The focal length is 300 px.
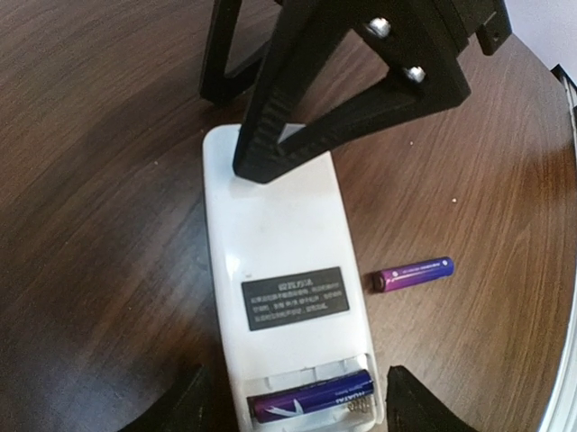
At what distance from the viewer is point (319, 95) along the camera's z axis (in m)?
0.160

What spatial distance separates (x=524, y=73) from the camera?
284mm

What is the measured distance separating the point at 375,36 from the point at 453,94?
0.033 m

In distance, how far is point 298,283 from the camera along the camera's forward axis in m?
0.104

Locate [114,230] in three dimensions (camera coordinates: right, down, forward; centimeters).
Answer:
(-7.5, 0.2, 10.9)

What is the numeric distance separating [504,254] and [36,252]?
25.2cm

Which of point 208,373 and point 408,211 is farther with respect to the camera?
point 408,211

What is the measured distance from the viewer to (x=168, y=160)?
0.125 m

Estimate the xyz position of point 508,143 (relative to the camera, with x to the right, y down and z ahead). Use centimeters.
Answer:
(17.7, -6.8, 20.5)

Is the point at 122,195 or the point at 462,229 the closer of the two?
the point at 122,195

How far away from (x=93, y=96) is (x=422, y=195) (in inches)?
7.29

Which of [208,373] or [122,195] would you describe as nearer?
[208,373]

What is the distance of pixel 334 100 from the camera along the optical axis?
0.532 feet

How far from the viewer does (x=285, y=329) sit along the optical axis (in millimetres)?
98

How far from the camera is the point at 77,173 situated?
0.111 metres

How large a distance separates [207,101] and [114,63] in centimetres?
6.6

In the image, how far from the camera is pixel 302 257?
10.8 centimetres

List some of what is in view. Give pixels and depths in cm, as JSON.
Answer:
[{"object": "seated battery", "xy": [311, 398], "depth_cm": 9.3}, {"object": "loose battery", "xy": [414, 274], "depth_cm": 12.9}, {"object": "remote control", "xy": [280, 261], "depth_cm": 10.5}, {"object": "dark label", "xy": [296, 297], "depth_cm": 10.3}]
